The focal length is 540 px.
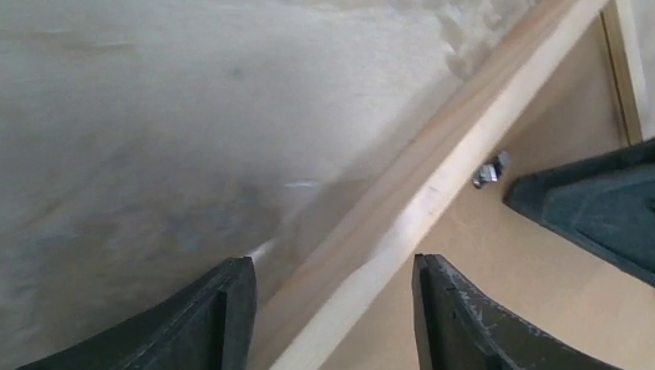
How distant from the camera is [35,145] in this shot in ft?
0.39

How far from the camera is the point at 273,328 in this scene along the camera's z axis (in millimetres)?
151

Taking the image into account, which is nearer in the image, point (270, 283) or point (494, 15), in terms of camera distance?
point (270, 283)

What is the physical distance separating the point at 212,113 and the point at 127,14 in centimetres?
3.1

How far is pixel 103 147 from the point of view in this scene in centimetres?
12.8

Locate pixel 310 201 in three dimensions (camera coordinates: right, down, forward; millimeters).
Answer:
(-5, 5, 168)

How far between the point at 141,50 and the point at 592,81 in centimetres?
21.6

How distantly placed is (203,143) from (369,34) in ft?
0.22

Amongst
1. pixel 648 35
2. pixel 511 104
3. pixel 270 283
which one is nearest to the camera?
pixel 270 283

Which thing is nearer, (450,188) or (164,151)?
(164,151)

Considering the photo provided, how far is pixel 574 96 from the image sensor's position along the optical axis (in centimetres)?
24.4

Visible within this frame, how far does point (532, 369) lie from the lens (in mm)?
72

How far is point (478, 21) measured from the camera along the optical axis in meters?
0.21

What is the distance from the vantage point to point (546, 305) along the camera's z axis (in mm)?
256

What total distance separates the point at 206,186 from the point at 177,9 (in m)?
0.05

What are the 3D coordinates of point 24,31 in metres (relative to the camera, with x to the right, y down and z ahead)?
(-0.063, -0.032, 0.115)

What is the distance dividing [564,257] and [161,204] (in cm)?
20.4

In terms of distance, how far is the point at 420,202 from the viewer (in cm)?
17.3

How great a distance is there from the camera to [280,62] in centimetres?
15.5

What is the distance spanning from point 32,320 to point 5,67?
55 mm

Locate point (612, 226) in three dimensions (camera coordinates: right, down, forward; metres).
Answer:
(0.096, 0.014, 0.174)

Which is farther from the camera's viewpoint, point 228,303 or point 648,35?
point 648,35

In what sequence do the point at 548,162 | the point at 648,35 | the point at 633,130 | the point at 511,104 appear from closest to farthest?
the point at 511,104, the point at 548,162, the point at 633,130, the point at 648,35
